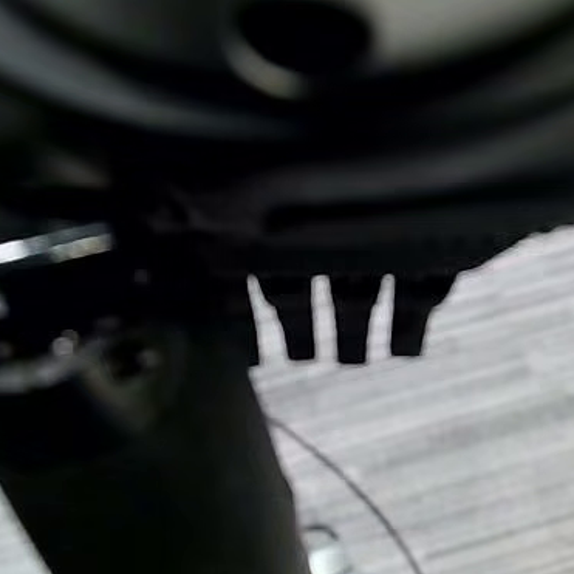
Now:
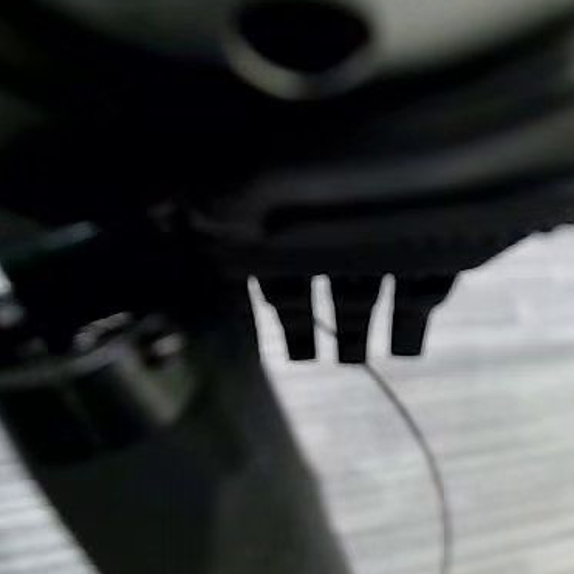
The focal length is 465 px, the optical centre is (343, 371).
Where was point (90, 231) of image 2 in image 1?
on the gripper
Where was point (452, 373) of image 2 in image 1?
[446, 461]
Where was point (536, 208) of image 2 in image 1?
on the gripper
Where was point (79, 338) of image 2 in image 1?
on the gripper
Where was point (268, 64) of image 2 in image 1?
on the gripper
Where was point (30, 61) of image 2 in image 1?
on the gripper
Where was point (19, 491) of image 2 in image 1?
out of view
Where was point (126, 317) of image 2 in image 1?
on the gripper
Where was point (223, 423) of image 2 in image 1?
on the gripper
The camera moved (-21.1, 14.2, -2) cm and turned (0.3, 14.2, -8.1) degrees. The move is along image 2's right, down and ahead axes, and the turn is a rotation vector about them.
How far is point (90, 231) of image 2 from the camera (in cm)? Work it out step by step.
Same point in image 1: it moves with the camera, so can't triangulate
Estimated depth ≈ 6.9 cm
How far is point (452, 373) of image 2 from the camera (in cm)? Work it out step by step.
Same point in image 1: (446, 461)
Lens distortion: small
Corrected for the turn = (446, 461) rotated by (-0.3, -14.2, 8.1) degrees = (316, 467)
Disparity in x = 316 - 452 = -136 px
Pixels from centre = 316 - 343 = -27 px
Depth = (focal length * move right - pixels from centre * move ahead) / disparity = (465 * (-21.1) - (-27) * (-2)) / (-136) = (-9811.5 - 54) / (-136) = -9865.5 / (-136) = 72.5 cm
